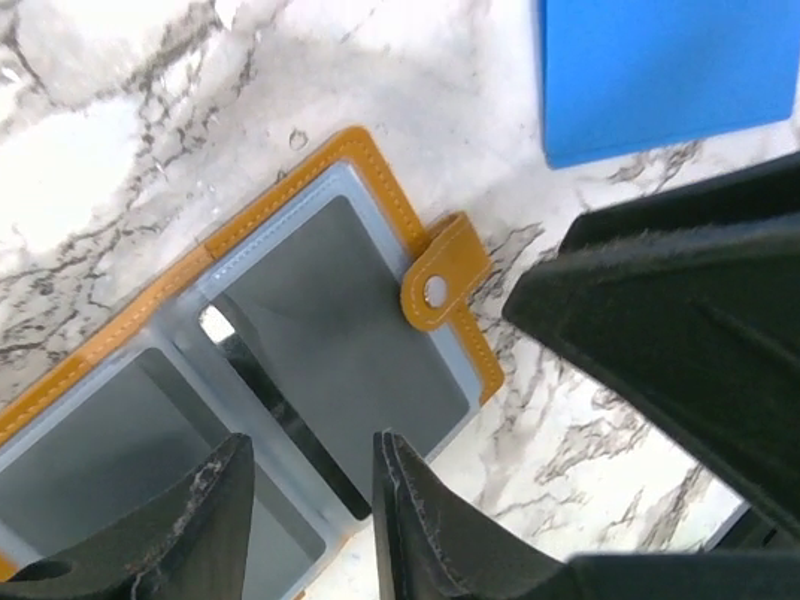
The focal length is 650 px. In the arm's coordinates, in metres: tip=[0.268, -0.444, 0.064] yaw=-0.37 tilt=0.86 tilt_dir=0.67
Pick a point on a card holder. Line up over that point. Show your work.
Card holder: pixel (300, 342)
Where the gripper would land: (257, 417)
Error right in the picture ≈ 0.013 m
Error up in the picture ≈ 0.020 m
Picture right, in the arm's axes = (cos(yaw), sin(yaw)) = (cos(-0.37), sin(-0.37)) = (0.932, -0.362)
Picture up, in the arm's axes = (-sin(yaw), cos(yaw)) = (0.362, 0.932)
Move = error right × picture right + error up × picture up = 0.013 × (0.932, -0.362) + 0.020 × (0.362, 0.932) = (0.019, 0.014) m
New position = tip + move = (0.268, -0.444) + (0.019, 0.014) = (0.287, -0.430) m
Length of the move = √(0.019² + 0.014²) = 0.024 m
Already lined up (within 0.02 m)? 0.024 ≥ 0.02, so no
